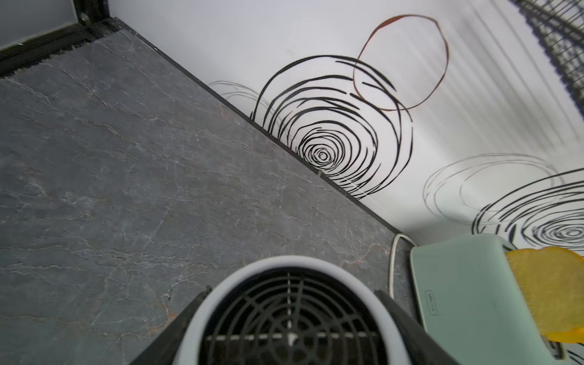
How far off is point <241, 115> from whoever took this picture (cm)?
I'd estimate 37.9 cm.
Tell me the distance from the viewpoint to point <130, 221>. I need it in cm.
I'd estimate 22.1 cm.
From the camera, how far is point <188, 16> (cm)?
The camera is 30.6 cm from point <188, 16>.
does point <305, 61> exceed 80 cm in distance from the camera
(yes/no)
No.
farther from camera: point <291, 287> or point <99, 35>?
Point <99, 35> lies farther out.
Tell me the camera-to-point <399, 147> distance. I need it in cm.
37.4 cm from the camera.
